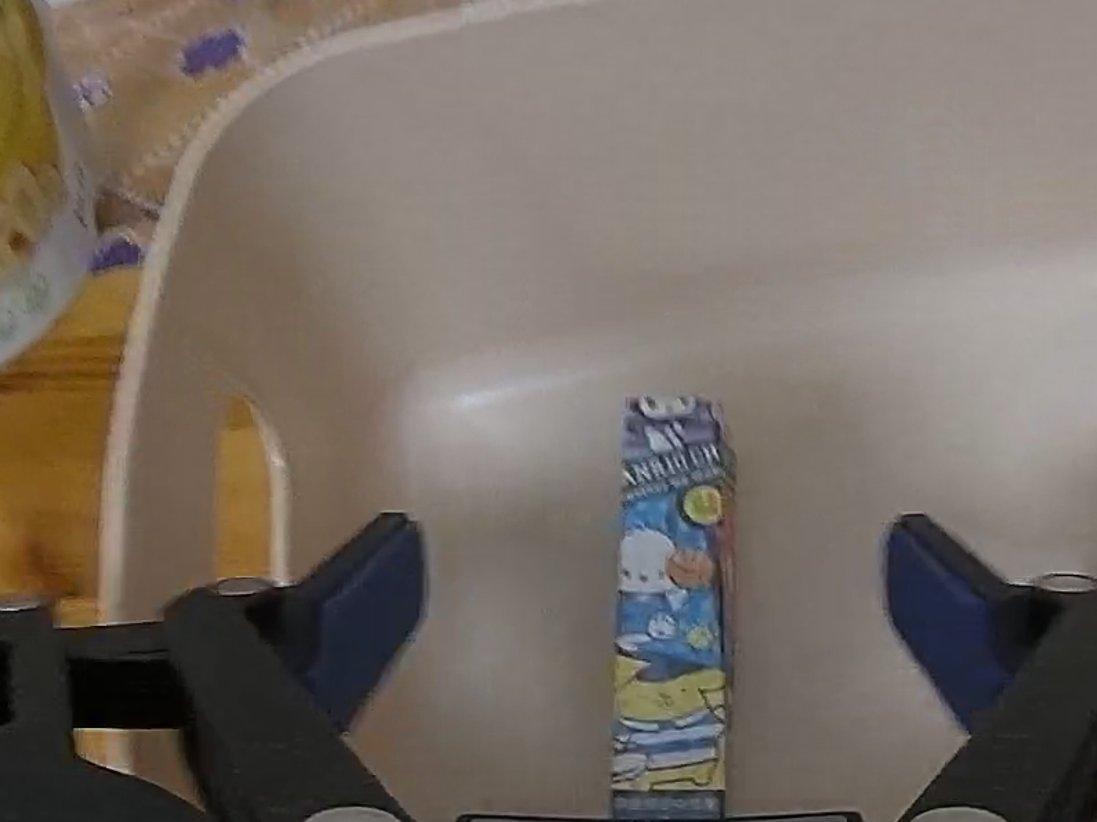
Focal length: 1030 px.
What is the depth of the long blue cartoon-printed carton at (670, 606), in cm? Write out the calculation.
Real size ~ 2.5 cm
Endpoints: (615, 606), (725, 607)
Size in the image = sqrt((725 - 615)**2 + (607 - 606)**2) = 110 px
Distance = focal length * real size / size in the image = 1030 * 2.5 / 110 = 23.4 cm
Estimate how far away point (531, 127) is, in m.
0.231
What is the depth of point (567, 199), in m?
0.249
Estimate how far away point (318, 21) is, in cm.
41.5
